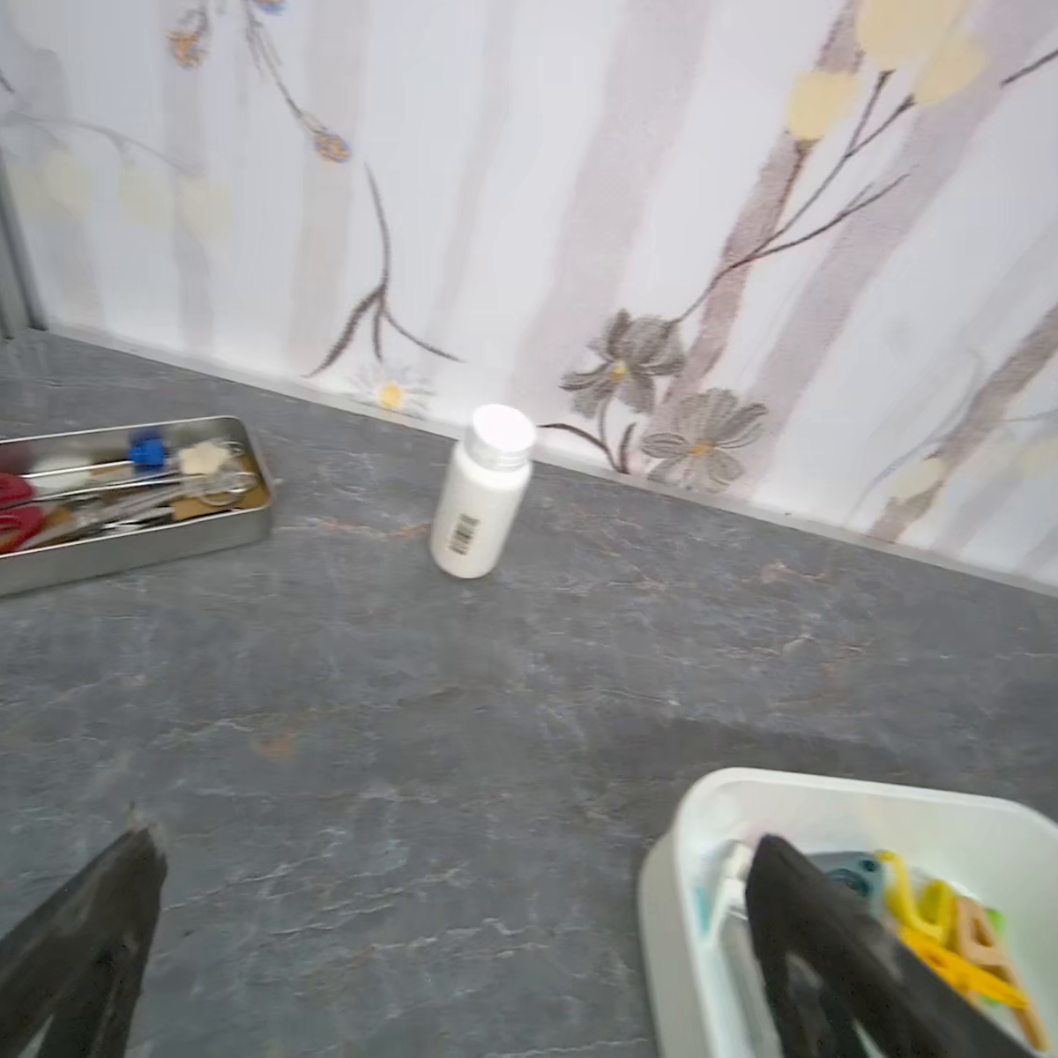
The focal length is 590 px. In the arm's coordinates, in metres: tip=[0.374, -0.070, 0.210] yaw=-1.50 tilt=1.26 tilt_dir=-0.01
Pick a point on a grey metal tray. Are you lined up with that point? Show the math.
Grey metal tray: pixel (78, 573)
Where the gripper would land if lowered vertically: (318, 1031)
Gap right in the picture ≈ -0.164 m
Gap up in the picture ≈ 0.188 m
Picture right, in the arm's axes = (cos(yaw), sin(yaw)) = (cos(-1.50), sin(-1.50)) = (0.071, -0.997)
Picture up, in the arm's axes = (-sin(yaw), cos(yaw)) = (0.997, 0.071)
Move = gap right · picture right + gap up · picture up = -0.164 · (0.071, -0.997) + 0.188 · (0.997, 0.071) = (0.176, 0.177) m
Goal = tip + move = (0.374, -0.070) + (0.176, 0.177) = (0.550, 0.107) m
Length of the move = √(0.176² + 0.177²) = 0.250 m
Lined up (within 0.02 m)? 0.250 ≥ 0.02, so no
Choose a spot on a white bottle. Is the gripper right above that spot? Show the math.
White bottle: pixel (481, 495)
Where the gripper would land if lowered vertically: (318, 1031)
Gap right in the picture ≈ 0.056 m
Gap up in the picture ≈ 0.229 m
Picture right, in the arm's axes = (cos(yaw), sin(yaw)) = (cos(-1.50), sin(-1.50)) = (0.071, -0.997)
Picture up, in the arm's axes = (-sin(yaw), cos(yaw)) = (0.997, 0.071)
Move = gap right · picture right + gap up · picture up = 0.056 · (0.071, -0.997) + 0.229 · (0.997, 0.071) = (0.232, -0.040) m
Goal = tip + move = (0.374, -0.070) + (0.232, -0.040) = (0.606, -0.110) m
Length of the move = √(0.232² + (-0.040)²) = 0.235 m
Lined up (within 0.02 m)? 0.235 ≥ 0.02, so no
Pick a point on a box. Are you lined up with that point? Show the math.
Box: pixel (867, 788)
Where the gripper would land if lowered vertically: (318, 1031)
Gap right in the picture ≈ 0.251 m
Gap up in the picture ≈ 0.087 m
Picture right, in the arm's axes = (cos(yaw), sin(yaw)) = (cos(-1.50), sin(-1.50)) = (0.071, -0.997)
Picture up, in the arm's axes = (-sin(yaw), cos(yaw)) = (0.997, 0.071)
Move = gap right · picture right + gap up · picture up = 0.251 · (0.071, -0.997) + 0.087 · (0.997, 0.071) = (0.105, -0.244) m
Goal = tip + move = (0.374, -0.070) + (0.105, -0.244) = (0.479, -0.314) m
Length of the move = √(0.105² + (-0.244)²) = 0.266 m
Lined up (within 0.02 m)? 0.266 ≥ 0.02, so no
